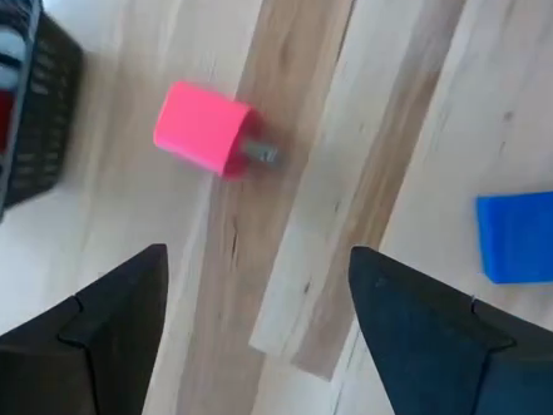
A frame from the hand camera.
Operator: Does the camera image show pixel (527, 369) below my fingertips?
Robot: Yes.
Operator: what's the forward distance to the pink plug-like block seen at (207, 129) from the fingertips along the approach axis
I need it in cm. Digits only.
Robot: 8.2
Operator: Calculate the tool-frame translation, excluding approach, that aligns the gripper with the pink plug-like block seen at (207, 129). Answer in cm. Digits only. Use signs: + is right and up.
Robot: -1.6, 2.3
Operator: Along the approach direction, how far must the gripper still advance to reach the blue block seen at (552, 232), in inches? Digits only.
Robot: 1.7
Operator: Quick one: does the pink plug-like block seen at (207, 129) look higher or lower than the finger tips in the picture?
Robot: Higher.
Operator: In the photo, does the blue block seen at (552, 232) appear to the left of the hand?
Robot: No.
